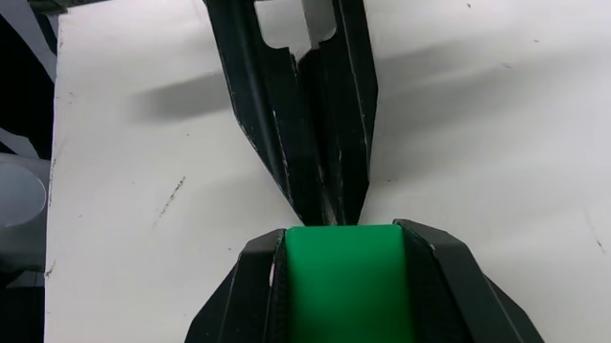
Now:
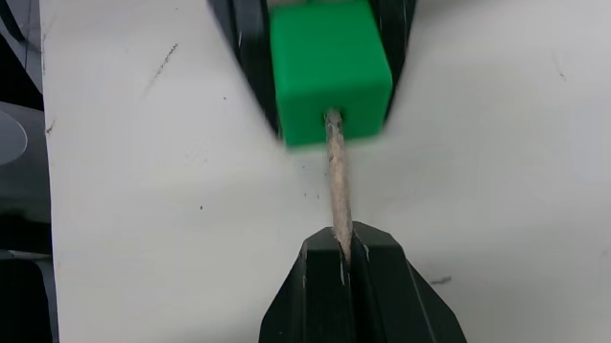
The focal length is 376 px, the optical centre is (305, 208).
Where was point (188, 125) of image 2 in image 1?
[190, 280]
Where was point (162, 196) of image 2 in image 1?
out of view
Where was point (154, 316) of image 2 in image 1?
out of view
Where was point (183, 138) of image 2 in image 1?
[184, 295]
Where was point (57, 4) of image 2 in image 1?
[69, 120]
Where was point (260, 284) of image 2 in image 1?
out of view
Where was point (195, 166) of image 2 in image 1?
hidden
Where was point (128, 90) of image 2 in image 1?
[131, 230]
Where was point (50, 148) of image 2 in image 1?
[48, 293]
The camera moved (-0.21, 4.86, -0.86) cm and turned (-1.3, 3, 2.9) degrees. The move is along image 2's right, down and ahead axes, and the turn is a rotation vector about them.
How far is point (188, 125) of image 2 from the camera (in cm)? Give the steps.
Same point in image 1: (190, 280)
Lens distortion: small
Corrected for the turn = (190, 280) rotated by (1.3, -3, -2.9) degrees = (172, 279)
Shift in y = 279 − 125 = 154 px
Pixels from centre = 279 − 208 = 71 px
Depth = (focal length × move down − pixels from centre × move ahead) / shift = (376 × 4.86 − 71 × (-0.86)) / 154 = (1827.36 − (-61.06)) / 154 = 1888.42 / 154 = 12.3 cm
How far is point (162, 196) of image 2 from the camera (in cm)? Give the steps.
Same point in image 1: out of view, so can't triangulate
Estimated depth ≈ 11.4 cm
